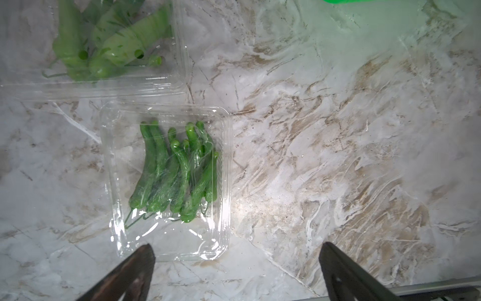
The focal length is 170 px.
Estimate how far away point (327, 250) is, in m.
0.088
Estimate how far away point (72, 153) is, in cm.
22.5
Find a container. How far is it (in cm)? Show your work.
Position in the image: (198, 239)
Opposite edges: (162, 260), (167, 104)
Size in pixels = √((167 − 162)² + (260 − 104)²) = 156 px
True size ≈ 22.8 cm
Distance = focal length × true size ÷ size in pixels = 170 × 22.8 ÷ 156 = 24.8 cm
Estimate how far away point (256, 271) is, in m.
0.295
